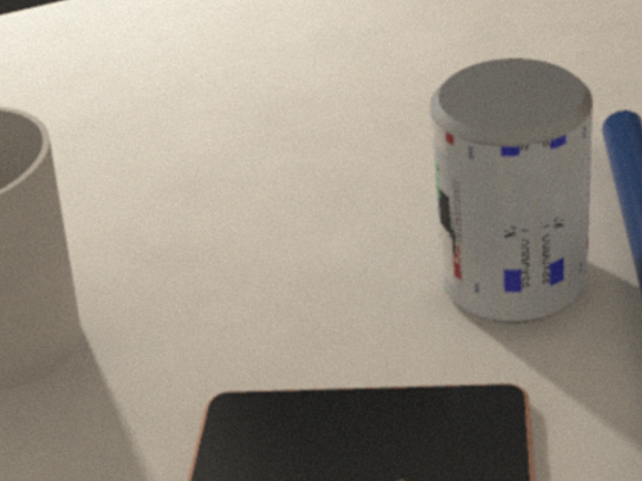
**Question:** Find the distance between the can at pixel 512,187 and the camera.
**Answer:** 50.1 centimeters.

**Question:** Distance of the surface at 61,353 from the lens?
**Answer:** 56.7 centimeters.

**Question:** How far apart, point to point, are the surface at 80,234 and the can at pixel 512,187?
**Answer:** 27.3 centimeters.

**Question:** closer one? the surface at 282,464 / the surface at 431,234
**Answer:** The surface at 282,464.

